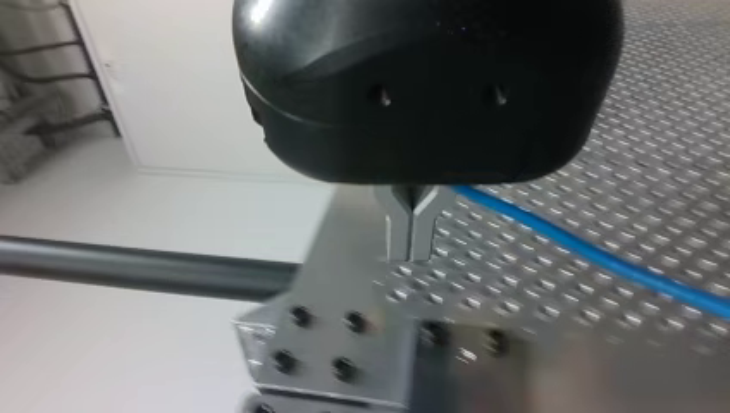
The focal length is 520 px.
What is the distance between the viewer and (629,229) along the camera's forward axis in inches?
12.96

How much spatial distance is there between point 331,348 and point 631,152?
286mm

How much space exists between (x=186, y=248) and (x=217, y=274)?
3.716 ft

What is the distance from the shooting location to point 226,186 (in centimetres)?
166.0

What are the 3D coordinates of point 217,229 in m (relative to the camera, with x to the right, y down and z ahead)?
(-0.433, 0.019, 1.480)

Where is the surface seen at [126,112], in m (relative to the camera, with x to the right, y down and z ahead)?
(-0.759, -0.342, 1.631)

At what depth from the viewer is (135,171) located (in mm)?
1766

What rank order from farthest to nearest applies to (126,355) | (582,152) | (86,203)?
(86,203)
(126,355)
(582,152)

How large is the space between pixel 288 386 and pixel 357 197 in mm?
162

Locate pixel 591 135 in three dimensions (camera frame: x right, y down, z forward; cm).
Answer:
(18.0, -7.2, 42.9)

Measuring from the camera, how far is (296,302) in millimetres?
293

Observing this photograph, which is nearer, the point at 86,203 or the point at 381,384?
the point at 381,384

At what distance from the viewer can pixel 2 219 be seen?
5.214 ft

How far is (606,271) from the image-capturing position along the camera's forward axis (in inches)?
11.83

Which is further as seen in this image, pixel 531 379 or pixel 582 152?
pixel 582 152

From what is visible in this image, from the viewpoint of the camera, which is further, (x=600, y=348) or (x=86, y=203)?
(x=86, y=203)

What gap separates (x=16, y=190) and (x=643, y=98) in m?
1.878

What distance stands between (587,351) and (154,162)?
170.5 cm

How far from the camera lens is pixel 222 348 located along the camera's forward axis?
1.199 m

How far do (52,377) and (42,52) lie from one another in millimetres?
1144

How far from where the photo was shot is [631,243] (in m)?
0.319

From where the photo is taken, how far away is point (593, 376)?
0.245 m

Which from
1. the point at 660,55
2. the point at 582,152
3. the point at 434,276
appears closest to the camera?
the point at 434,276
